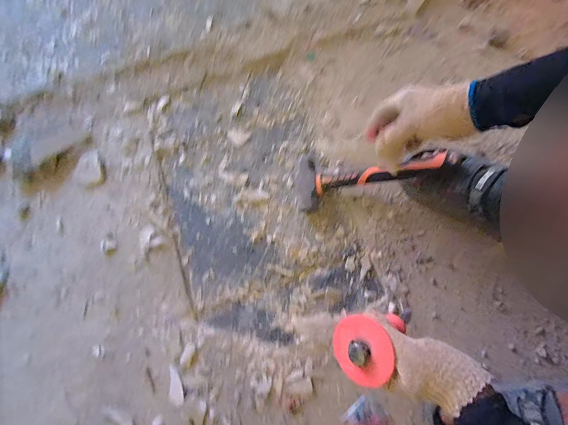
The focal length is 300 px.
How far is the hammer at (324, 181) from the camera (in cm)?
54.6
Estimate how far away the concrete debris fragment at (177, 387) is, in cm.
48.7
